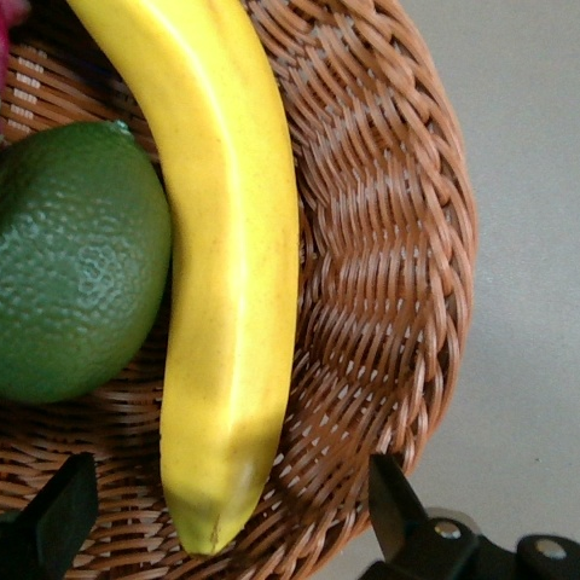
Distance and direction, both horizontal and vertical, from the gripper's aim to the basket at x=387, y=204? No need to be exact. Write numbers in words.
right five centimetres, then up nine centimetres
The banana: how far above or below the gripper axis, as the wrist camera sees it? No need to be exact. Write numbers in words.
up twelve centimetres
